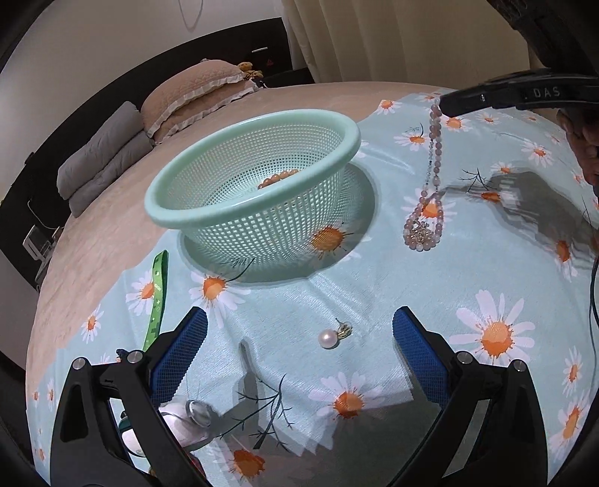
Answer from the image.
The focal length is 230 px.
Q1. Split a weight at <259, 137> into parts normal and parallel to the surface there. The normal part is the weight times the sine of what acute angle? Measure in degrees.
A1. 10

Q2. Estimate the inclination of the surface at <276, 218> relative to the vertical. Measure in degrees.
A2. 26

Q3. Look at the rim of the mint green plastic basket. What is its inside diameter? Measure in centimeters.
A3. 20

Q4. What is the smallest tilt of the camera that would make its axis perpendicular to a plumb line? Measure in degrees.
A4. 44

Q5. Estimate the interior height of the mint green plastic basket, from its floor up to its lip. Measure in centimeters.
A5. 7

